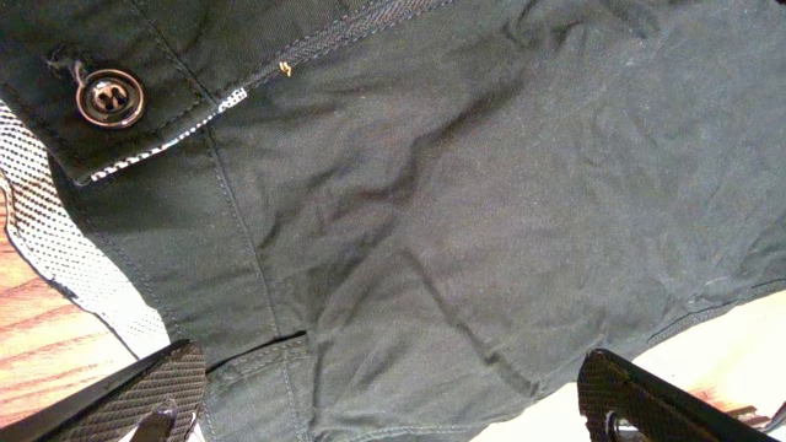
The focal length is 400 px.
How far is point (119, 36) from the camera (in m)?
0.11
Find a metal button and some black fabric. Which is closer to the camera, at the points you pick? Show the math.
Metal button: pixel (111, 96), depth ≈ 11.4 cm
Black fabric: pixel (475, 203), depth ≈ 18.3 cm
Depths: 11.4 < 18.3
Closer to the camera: metal button
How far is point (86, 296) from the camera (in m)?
0.14
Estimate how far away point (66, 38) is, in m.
0.11
